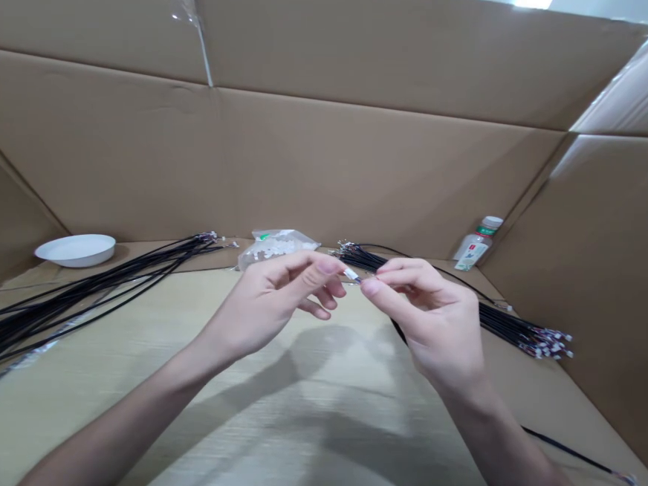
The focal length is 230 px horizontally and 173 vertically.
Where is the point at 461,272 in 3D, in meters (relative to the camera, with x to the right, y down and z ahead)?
(0.391, 0.113, 0.633)

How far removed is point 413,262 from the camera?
0.639 feet

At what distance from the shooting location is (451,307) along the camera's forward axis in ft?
0.521

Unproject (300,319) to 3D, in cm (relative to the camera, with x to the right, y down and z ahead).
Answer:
(-4.4, 19.5, 44.0)

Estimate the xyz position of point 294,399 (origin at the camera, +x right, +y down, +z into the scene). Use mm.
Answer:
(-41, 286, 308)

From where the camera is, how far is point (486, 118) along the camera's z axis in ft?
1.466

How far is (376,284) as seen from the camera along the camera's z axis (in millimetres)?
167

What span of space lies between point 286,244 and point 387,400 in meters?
0.494

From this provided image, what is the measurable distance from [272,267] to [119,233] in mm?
684

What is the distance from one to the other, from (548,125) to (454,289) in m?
0.581

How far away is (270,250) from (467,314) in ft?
1.824

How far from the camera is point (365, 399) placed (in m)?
0.307

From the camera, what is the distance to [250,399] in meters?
0.306

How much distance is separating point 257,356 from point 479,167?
2.183 ft

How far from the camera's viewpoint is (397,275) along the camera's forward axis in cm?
17.2

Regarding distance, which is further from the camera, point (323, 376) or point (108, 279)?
point (108, 279)

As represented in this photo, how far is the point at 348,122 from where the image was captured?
0.490 m

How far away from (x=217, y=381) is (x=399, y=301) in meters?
0.340

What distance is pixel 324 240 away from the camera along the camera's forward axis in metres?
0.724
